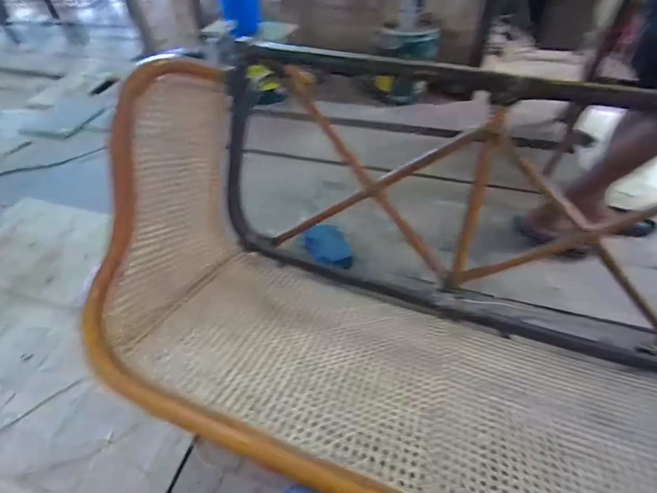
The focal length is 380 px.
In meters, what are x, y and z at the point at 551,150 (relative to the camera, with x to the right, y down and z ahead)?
(0.838, -0.363, 1.413)

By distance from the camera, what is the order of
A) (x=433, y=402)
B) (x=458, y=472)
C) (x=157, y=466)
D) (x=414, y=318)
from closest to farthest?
(x=458, y=472), (x=433, y=402), (x=414, y=318), (x=157, y=466)

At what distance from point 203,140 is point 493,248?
1056 mm

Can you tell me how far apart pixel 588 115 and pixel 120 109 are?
4.544ft

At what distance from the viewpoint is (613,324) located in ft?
3.109

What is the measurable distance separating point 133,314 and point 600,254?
1.104 m

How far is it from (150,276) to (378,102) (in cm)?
170.2

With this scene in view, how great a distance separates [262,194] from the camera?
1221 mm

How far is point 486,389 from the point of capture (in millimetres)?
621

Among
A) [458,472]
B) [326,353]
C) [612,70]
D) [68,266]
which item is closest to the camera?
[458,472]

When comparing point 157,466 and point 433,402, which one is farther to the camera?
point 157,466

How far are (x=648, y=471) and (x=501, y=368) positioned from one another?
0.732ft

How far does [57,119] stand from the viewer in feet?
6.504

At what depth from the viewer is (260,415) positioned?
0.532 metres

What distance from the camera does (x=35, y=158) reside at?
1730 millimetres

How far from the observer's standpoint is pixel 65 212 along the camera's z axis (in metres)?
1.469

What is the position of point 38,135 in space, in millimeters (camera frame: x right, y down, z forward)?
(-1405, -535, 1820)

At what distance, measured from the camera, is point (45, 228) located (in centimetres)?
138.4

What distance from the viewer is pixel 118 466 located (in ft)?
2.789

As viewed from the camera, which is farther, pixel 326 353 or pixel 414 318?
pixel 414 318

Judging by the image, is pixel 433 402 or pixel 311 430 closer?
pixel 311 430

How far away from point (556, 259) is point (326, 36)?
1802 millimetres

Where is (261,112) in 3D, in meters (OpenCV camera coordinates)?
(-0.207, -0.417, 1.164)
